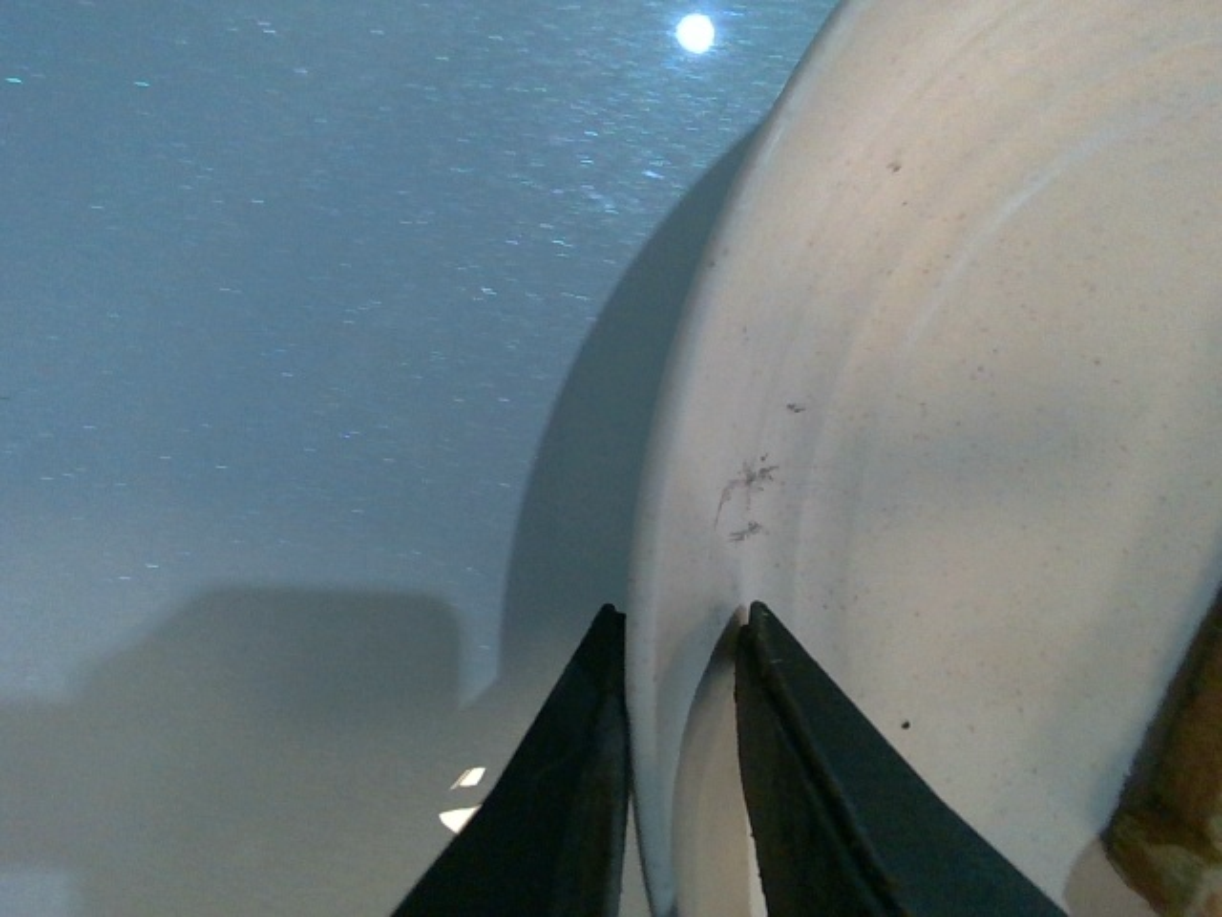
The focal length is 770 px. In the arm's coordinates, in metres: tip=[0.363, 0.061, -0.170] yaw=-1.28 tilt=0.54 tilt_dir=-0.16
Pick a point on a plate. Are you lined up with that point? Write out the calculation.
Plate: pixel (955, 423)
Going straight down, the gripper lands at: (677, 629)
Error right in the picture ≈ 0.039 m
Error up in the picture ≈ 0.029 m
Picture right, in the arm's axes = (cos(yaw), sin(yaw)) = (cos(-1.28), sin(-1.28)) = (0.287, -0.958)
Picture up, in the arm's axes = (-sin(yaw), cos(yaw)) = (0.958, 0.287)
Move = error right × picture right + error up × picture up = 0.039 × (0.287, -0.958) + 0.029 × (0.958, 0.287) = (0.039, -0.029) m
Goal = tip + move = (0.363, 0.061) + (0.039, -0.029) = (0.402, 0.032) m
Distance to move = √(0.039² + (-0.029)²) = 0.049 m
Lined up (within 0.02 m)? 0.049 ≥ 0.02, so no
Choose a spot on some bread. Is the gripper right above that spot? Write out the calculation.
Bread: pixel (1182, 805)
Going straight down, the gripper lands at: (677, 629)
Error right in the picture ≈ 0.082 m
Error up in the picture ≈ -0.030 m
Picture right, in the arm's axes = (cos(yaw), sin(yaw)) = (cos(-1.28), sin(-1.28)) = (0.287, -0.958)
Picture up, in the arm's axes = (-sin(yaw), cos(yaw)) = (0.958, 0.287)
Move = error right × picture right + error up × picture up = 0.082 × (0.287, -0.958) + (-0.030) × (0.958, 0.287) = (-0.005, -0.087) m
Goal = tip + move = (0.363, 0.061) + (-0.005, -0.087) = (0.358, -0.026) m
Distance to move = √((-0.005)² + (-0.087)²) = 0.087 m
Lined up (within 0.02 m)? 0.087 ≥ 0.02, so no
